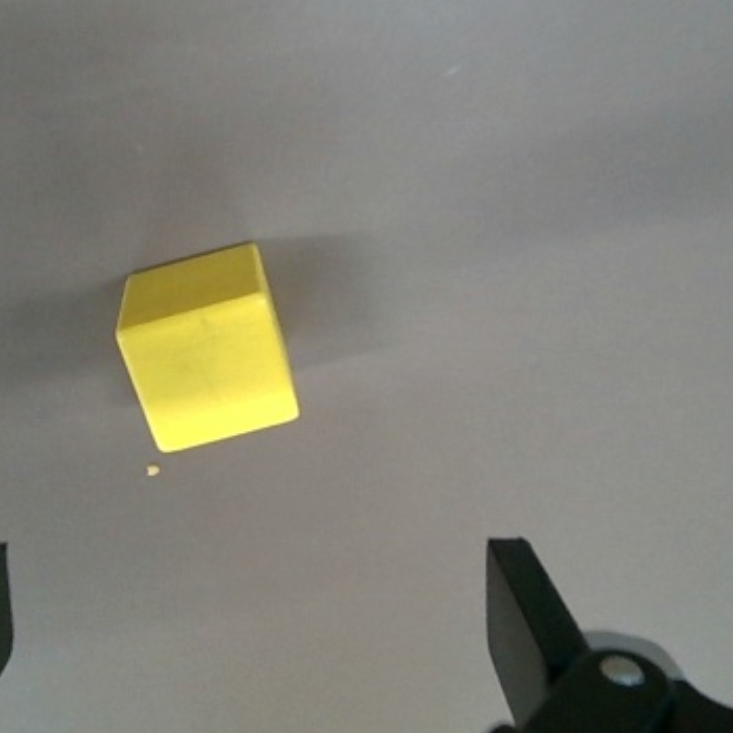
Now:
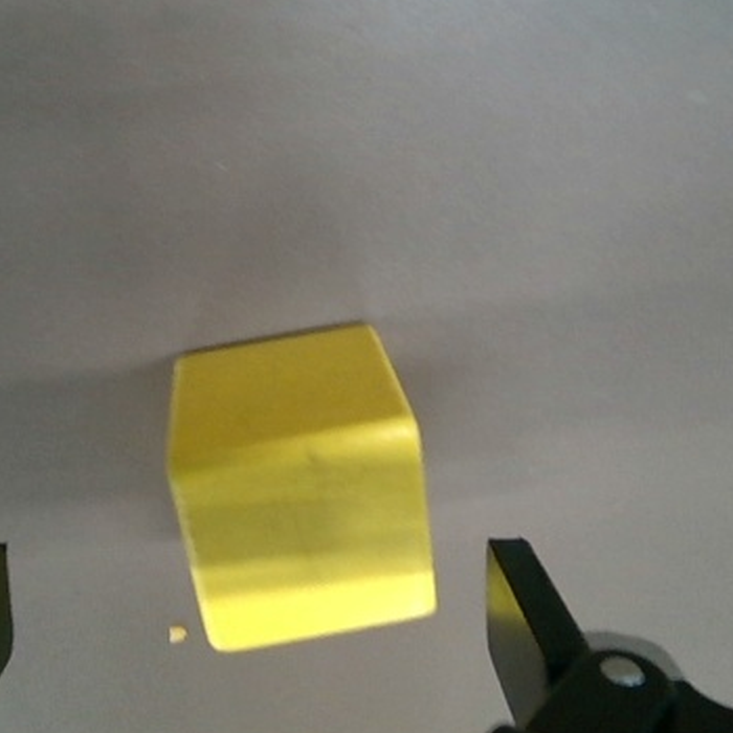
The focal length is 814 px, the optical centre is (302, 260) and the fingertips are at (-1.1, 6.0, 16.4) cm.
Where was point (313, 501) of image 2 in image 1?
[209, 350]
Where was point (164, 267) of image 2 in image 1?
[111, 216]
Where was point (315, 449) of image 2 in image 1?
[205, 316]
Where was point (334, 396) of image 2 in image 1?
[221, 286]
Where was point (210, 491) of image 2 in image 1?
[144, 347]
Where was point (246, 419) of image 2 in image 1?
[166, 305]
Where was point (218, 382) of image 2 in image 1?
[152, 287]
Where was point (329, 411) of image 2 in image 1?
[217, 294]
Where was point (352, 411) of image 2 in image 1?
[230, 293]
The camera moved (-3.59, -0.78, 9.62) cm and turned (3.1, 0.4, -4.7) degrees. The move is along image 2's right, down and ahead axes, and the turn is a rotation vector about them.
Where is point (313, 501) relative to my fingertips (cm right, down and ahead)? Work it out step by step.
In image 1: (209, 350)
Lens distortion: small
With the camera's turn undone = (209, 350) rotated by (-3.1, -0.4, 4.7) degrees = (194, 387)
Parallax in x = 194 - 313 = -119 px
Pixels from centre = 194 - 302 = -108 px
Depth = (focal length * move right - pixels from centre * move ahead) / parallax = (814 * (-3.59) - (-108) * 9.62) / (-119) = (-2922.26 - (-1038.96)) / (-119) = -1883.3 / (-119) = 15.8 cm
Right of the camera = (x - centre x) * depth / focal length = (313 - 302) * 15.8 / 814 = 0.2 cm
Down from the camera = (y - centre y) * depth / focal length = (501 - 260) * 15.8 / 814 = 4.7 cm
From the fingertips = (right, down, depth) - fingertips = (0.2, 4.7, 15.8) - (-1.1, 6.0, 16.4) = (1.3, -1.3, -0.6) cm
If I closed now, would that point be between the fingertips? maybe
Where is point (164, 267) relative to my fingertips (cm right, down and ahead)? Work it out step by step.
In image 1: (111, 216)
Lens distortion: small
With the camera's turn undone = (111, 216) rotated by (-3.1, -0.4, 4.7) degrees = (108, 244)
Parallax in x = 108 - 164 = -56 px
Pixels from centre = 108 - 302 = -194 px
Depth = (focal length * move right - pixels from centre * move ahead) / parallax = (814 * (-3.59) - (-194) * 9.62) / (-56) = (-2922.26 - (-1866.28)) / (-56) = -1055.98 / (-56) = 18.9 cm
Right of the camera = (x - centre x) * depth / focal length = (164 - 302) * 18.9 / 814 = -3.2 cm
Down from the camera = (y - centre y) * depth / focal length = (267 - 260) * 18.9 / 814 = 0.2 cm
From the fingertips = (right, down, depth) - fingertips = (-3.2, 0.2, 18.9) - (-1.1, 6.0, 16.4) = (-2.1, -5.8, 2.5) cm
If I closed now, would that point be between the fingertips? no
